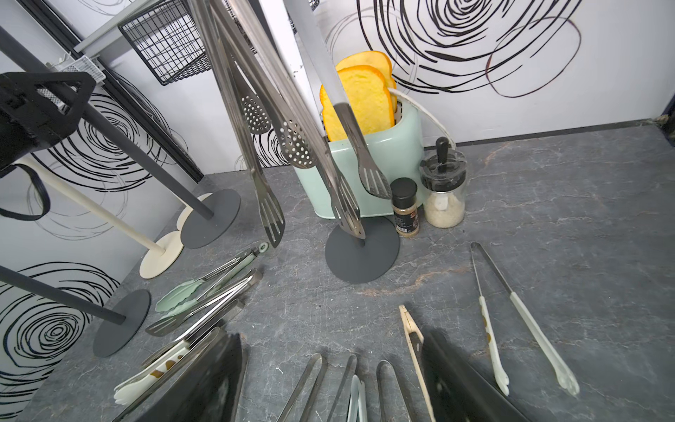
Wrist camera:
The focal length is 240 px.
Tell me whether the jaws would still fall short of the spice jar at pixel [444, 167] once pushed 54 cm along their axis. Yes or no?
no
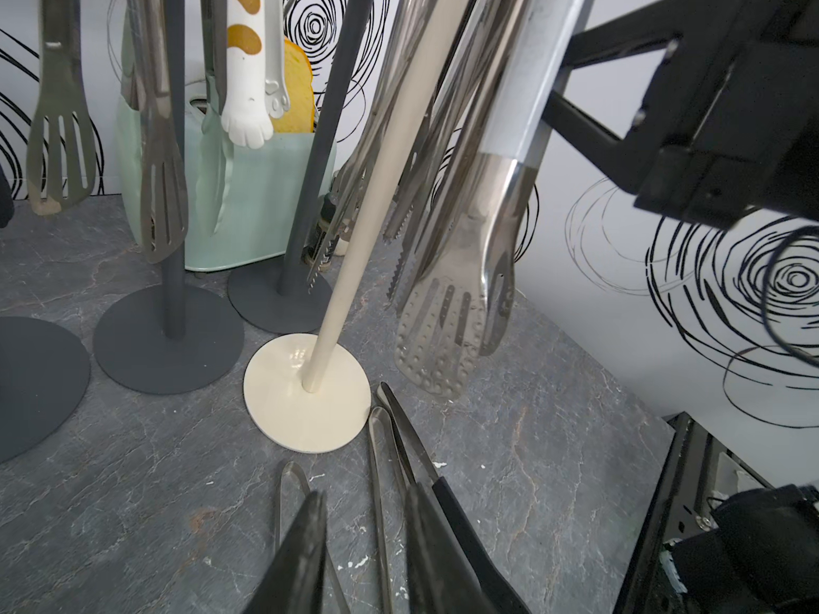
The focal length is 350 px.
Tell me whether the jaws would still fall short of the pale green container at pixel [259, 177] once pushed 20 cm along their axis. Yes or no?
yes
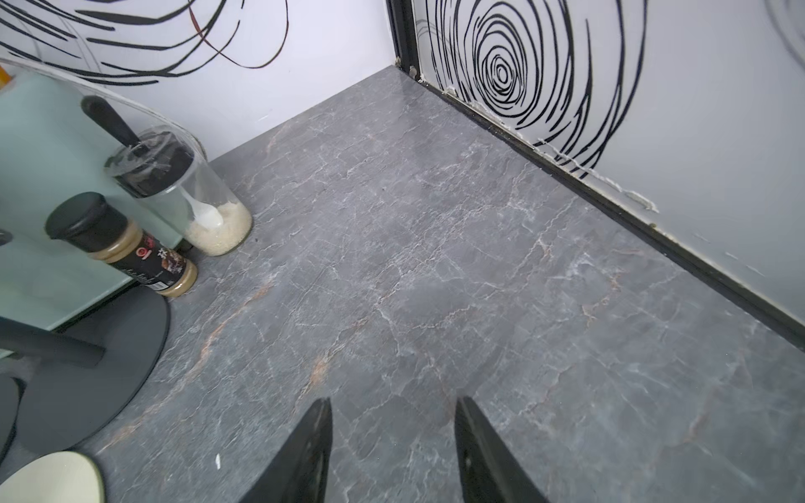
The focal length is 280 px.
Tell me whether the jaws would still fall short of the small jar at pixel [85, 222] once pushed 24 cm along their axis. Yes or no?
no
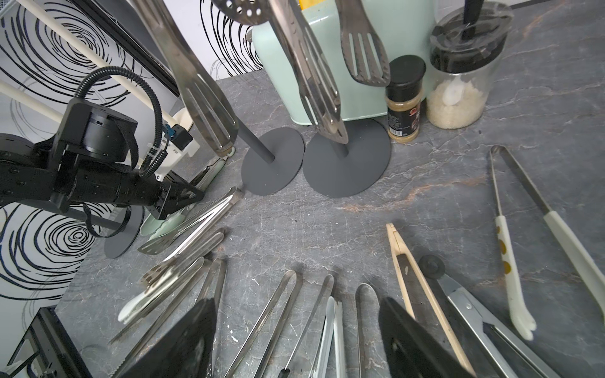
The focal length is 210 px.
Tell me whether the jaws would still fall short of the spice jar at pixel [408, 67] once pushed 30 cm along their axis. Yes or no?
no
